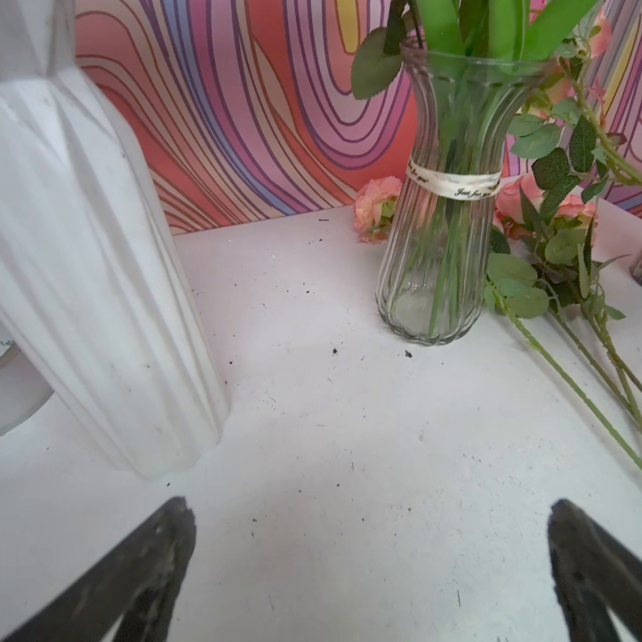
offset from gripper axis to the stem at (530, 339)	159 millimeters to the right / 86 millimeters down
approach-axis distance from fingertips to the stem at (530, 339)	233 millimeters
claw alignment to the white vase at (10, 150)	115 millimeters to the left / 80 millimeters up
